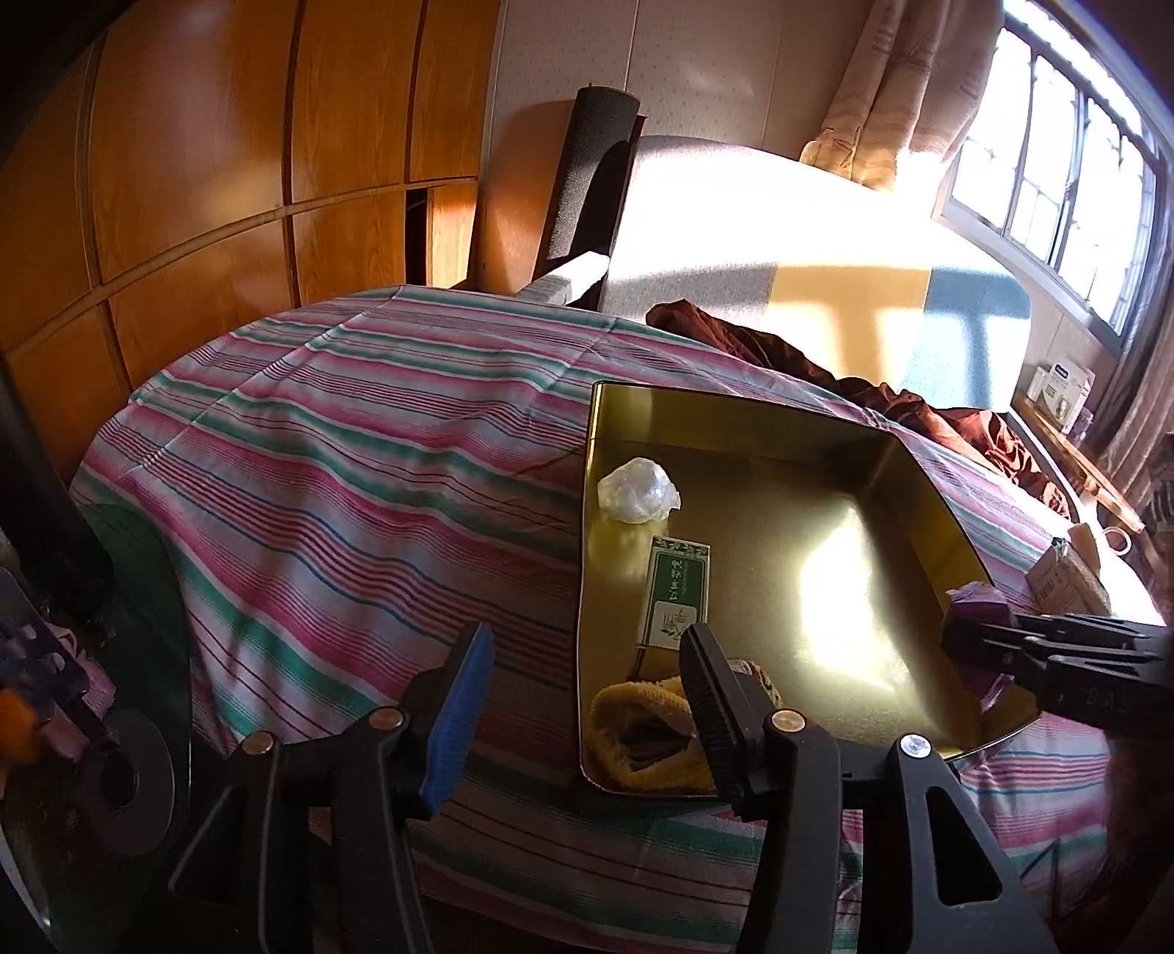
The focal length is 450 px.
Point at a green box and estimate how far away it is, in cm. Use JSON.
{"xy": [677, 591], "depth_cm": 20.7}
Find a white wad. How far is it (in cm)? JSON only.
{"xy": [637, 489], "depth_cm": 25.0}
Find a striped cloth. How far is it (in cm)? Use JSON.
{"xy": [331, 441], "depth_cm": 31.0}
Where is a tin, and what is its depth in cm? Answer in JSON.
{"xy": [742, 434], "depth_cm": 34.4}
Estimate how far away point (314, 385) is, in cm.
37.8
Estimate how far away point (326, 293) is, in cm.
72.4
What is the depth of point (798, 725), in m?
0.070
